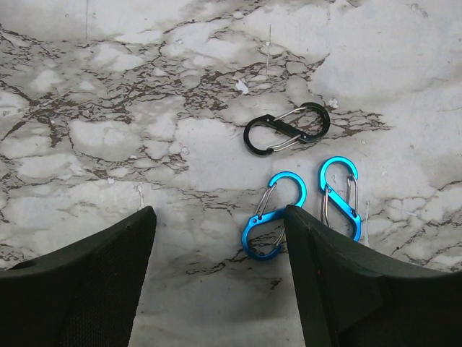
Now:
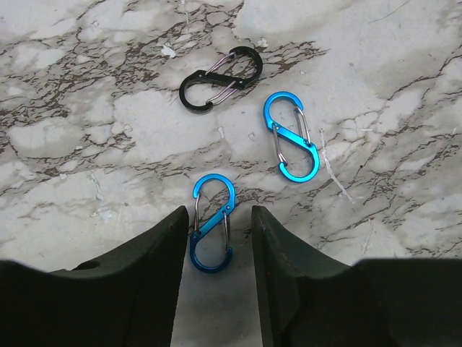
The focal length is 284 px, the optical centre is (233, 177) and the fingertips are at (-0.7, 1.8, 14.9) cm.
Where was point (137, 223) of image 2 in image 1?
[170, 246]
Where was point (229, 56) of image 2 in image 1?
[300, 109]
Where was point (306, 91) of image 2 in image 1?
[363, 161]
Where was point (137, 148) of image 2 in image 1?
[189, 173]
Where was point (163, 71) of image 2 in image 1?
[232, 105]
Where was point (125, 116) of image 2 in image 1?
[185, 139]
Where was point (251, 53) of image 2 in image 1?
[321, 111]
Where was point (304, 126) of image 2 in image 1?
[355, 195]
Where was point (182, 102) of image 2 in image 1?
[245, 140]
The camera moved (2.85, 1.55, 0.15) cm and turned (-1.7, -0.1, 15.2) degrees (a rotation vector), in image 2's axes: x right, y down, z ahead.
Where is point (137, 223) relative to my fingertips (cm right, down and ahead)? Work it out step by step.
Match in image 1: (170, 246)
Lens distortion: small
Corrected for the turn = (170, 246) rotated by (1.7, 0.1, -15.2) degrees = (190, 251)
Shift in x = 190 - 137 = 53 px
Pixels from centre = 190 - 233 = -43 px
Depth = (focal length · move right - pixels from centre · move ahead) / shift = (284 · 2.85 - (-43) · 0.15) / 53 = (809.4 - (-6.45)) / 53 = 815.85 / 53 = 15.4 cm
Right of the camera = (x - centre x) · depth / focal length = (137 - 233) · 15.4 / 284 = -5.2 cm
Down from the camera = (y - centre y) · depth / focal length = (223 - 177) · 15.4 / 284 = 2.5 cm
Offset = (right, down, depth) - fingertips = (-5.2, 2.5, 15.4) - (-0.7, 1.8, 14.9) = (-4.5, 0.7, 0.5) cm
Is that point where the fingertips would close? maybe
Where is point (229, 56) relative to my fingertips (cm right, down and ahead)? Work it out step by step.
Match in image 1: (300, 109)
Lens distortion: small
Corrected for the turn = (300, 109) rotated by (1.7, 0.1, -15.2) degrees = (280, 85)
Shift in x = 280 - 229 = 51 px
Pixels from centre = 280 - 233 = 47 px
Depth = (focal length · move right - pixels from centre · move ahead) / shift = (284 · 2.85 - 47 · 0.15) / 51 = (809.4 - 7.05) / 51 = 802.35 / 51 = 15.7 cm
Right of the camera = (x - centre x) · depth / focal length = (229 - 233) · 15.7 / 284 = -0.2 cm
Down from the camera = (y - centre y) · depth / focal length = (56 - 177) · 15.7 / 284 = -6.7 cm
Offset = (right, down, depth) - fingertips = (-0.2, -6.7, 15.7) - (-0.7, 1.8, 14.9) = (0.5, -8.5, 0.8) cm
Is that point where the fingertips would close? no
